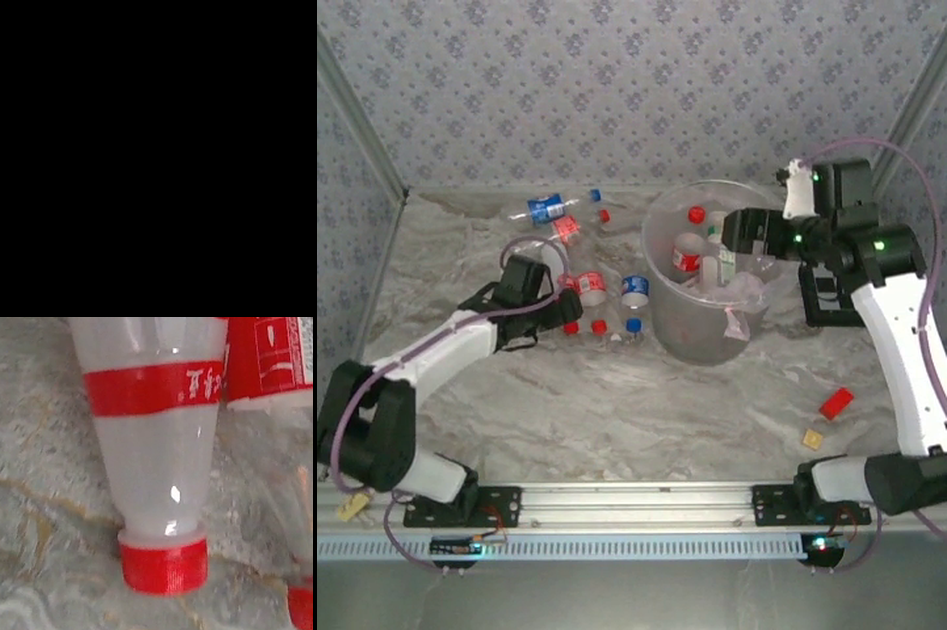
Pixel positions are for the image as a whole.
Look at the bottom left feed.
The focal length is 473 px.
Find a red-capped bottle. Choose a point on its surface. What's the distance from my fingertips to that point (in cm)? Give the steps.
Where the fingertips would meet: pixel (145, 614), depth ≈ 9.3 cm
Red-capped bottle: pixel (151, 389), depth ≈ 13.6 cm
Forward = object depth − fingertip depth = 13.6 − 9.3 = 4.3 cm
Right of the fingertips ≈ 0.2 cm
Down from the fingertips ≈ -4.9 cm
Straight-line distance = √(forward² + right² + down²) = √(4.3² + 0.2² + (-4.9)²) = 6.5 cm
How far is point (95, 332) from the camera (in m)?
0.136
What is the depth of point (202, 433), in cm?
14.3
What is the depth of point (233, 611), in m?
0.189
